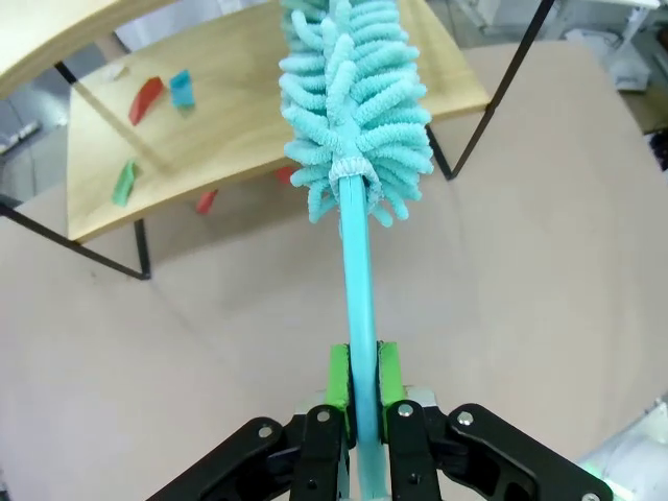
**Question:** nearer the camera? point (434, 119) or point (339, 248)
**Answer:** Point (434, 119)

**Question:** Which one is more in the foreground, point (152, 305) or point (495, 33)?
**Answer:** Point (152, 305)

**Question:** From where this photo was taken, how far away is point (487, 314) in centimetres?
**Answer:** Approx. 41.5 centimetres

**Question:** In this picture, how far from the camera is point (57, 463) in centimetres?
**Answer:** Approx. 36.5 centimetres

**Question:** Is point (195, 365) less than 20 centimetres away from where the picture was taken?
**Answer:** Nope

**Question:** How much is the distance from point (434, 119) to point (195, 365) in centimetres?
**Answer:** Approx. 36.0 centimetres

